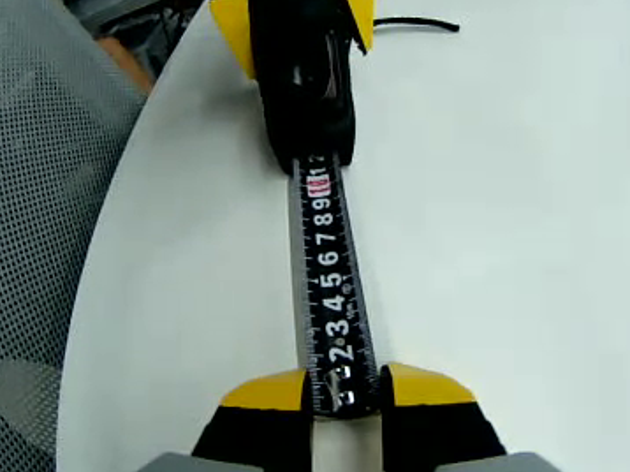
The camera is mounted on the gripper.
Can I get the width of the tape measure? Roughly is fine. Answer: Approximately 1 inch
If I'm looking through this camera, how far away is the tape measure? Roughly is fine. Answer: Approximately 5 inches
